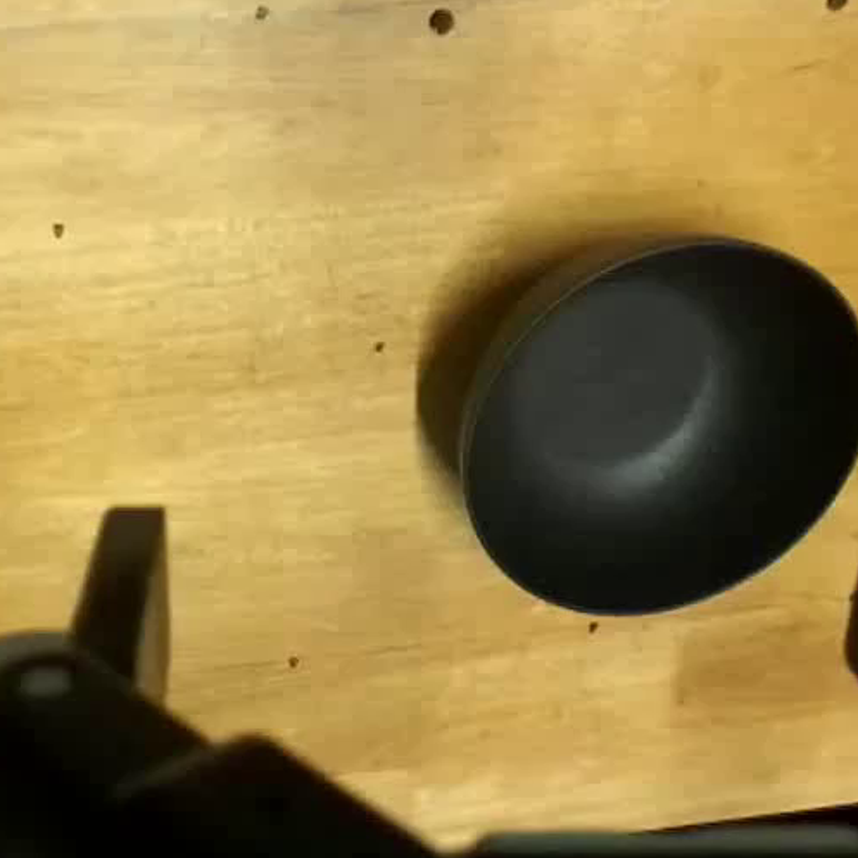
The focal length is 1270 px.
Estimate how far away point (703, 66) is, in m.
0.493
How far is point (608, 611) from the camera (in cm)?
55.3
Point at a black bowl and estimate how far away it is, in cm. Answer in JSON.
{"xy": [670, 396], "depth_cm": 56.2}
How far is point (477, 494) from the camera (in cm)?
53.3
